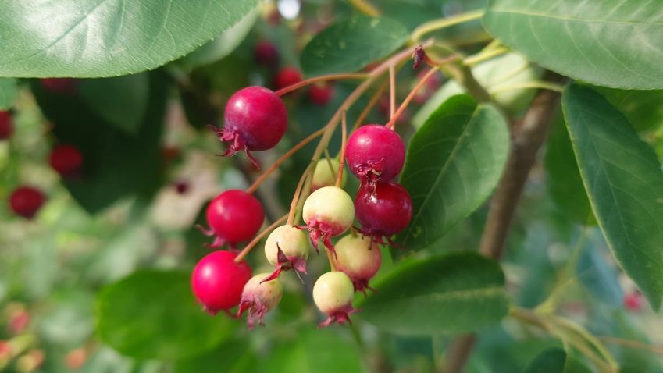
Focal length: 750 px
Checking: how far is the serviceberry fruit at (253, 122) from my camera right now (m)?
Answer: 0.113 m
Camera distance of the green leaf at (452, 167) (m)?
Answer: 0.124 m
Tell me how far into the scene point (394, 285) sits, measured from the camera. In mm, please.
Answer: 145 mm
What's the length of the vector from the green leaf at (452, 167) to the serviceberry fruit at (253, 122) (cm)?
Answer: 3.4 cm
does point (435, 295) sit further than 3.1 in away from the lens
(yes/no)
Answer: Yes
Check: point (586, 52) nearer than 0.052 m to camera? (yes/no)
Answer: No
